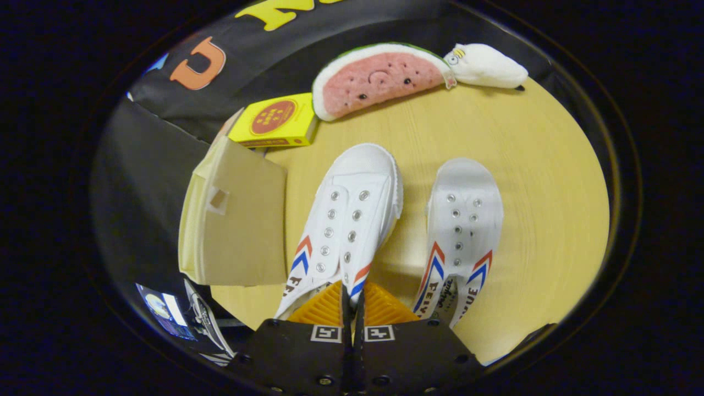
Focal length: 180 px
| estimated depth of the point at (220, 192) | 20 centimeters |
| distance the point at (227, 238) to the point at (225, 196) | 7 centimeters |
| camera-nearest of the point at (333, 77) and the point at (227, 238) | the point at (227, 238) |
